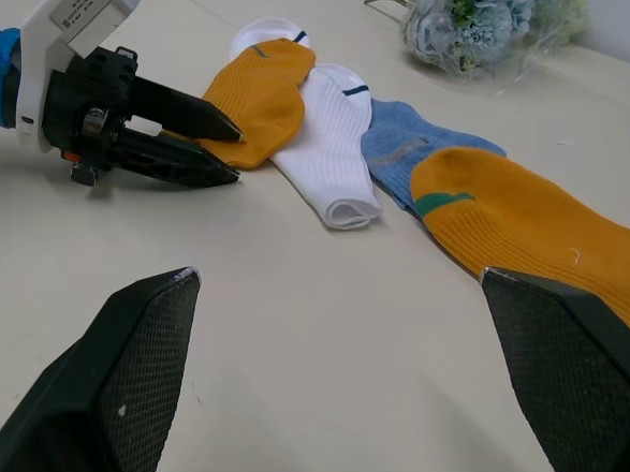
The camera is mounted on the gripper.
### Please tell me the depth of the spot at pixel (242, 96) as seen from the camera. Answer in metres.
Roughly 0.301m from the viewpoint.

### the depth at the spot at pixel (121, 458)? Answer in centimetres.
About 6.1cm.

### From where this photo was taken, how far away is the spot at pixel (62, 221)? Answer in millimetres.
Looks like 214mm.

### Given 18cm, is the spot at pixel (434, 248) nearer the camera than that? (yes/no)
no

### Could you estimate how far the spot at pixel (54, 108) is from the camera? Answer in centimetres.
The spot at pixel (54, 108) sits about 20.4cm away.

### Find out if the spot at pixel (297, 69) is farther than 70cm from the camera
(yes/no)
no

